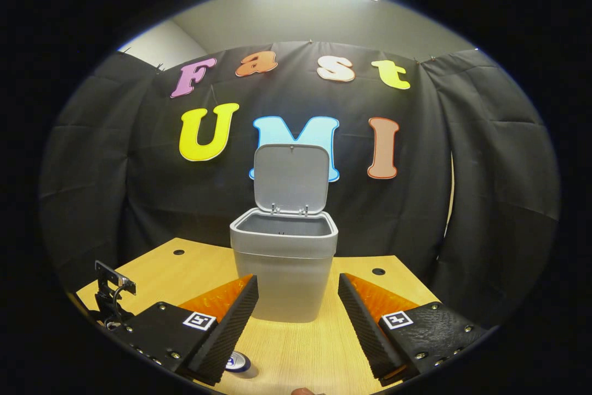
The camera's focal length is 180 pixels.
The lid @ (292, 165) measures 0.189 m across.
When the lid @ (292, 165) and the grey bin @ (275, 237) are compared by distance to the camera, the closer is the grey bin.
